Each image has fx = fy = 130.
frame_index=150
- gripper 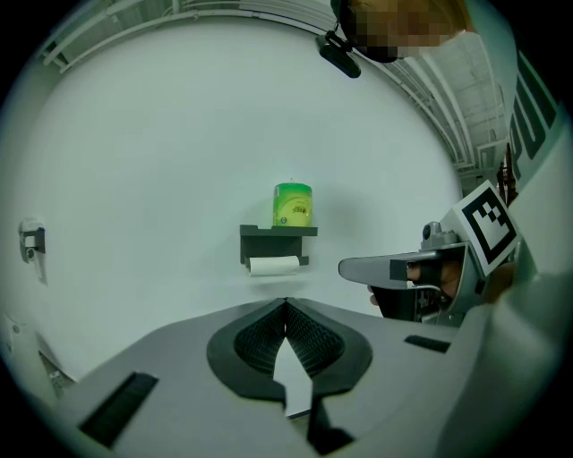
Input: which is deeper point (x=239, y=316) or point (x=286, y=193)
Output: point (x=286, y=193)
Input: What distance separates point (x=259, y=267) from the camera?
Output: roughly 24.8 cm
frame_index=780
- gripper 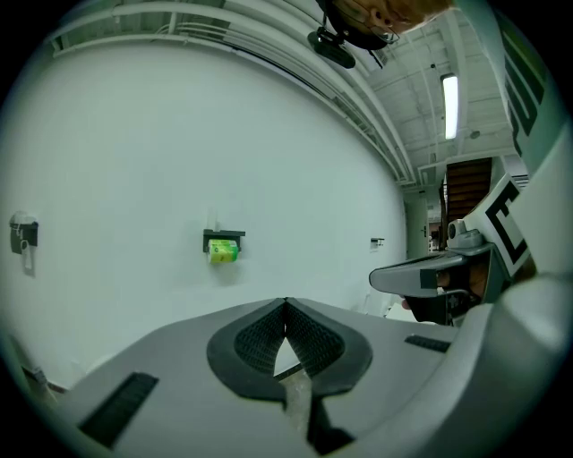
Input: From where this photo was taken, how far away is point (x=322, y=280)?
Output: roughly 94.4 cm
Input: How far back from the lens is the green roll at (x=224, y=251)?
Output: roughly 47.3 cm
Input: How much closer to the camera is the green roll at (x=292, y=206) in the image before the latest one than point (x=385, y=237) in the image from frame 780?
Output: 155.8 cm
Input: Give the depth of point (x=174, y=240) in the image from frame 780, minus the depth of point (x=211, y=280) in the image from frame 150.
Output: 16.3 cm
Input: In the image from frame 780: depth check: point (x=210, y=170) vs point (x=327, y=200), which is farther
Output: point (x=327, y=200)
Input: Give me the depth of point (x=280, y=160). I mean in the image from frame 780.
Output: roughly 78.7 cm
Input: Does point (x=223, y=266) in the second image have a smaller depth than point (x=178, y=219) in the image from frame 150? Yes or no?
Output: no
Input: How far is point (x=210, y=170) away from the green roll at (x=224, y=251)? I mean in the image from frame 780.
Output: roughly 39.3 cm
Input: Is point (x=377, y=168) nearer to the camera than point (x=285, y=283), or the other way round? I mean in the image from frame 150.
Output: point (x=285, y=283)
